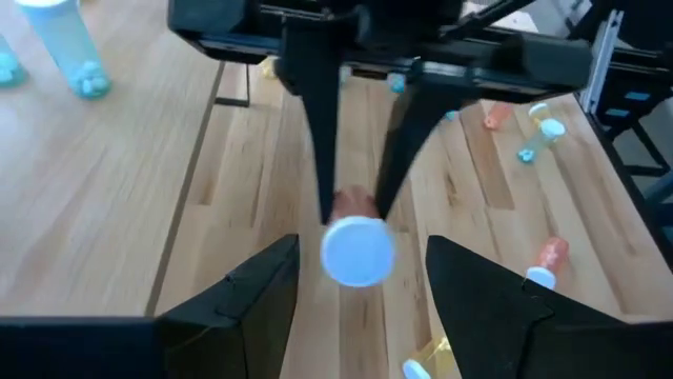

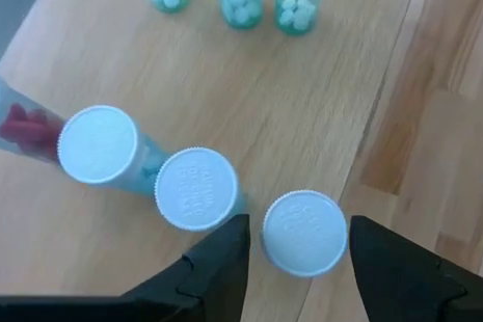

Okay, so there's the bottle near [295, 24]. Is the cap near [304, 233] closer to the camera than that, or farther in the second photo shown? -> closer
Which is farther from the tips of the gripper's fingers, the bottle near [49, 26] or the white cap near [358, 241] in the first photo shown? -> the bottle
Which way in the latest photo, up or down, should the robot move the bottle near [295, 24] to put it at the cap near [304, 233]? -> down
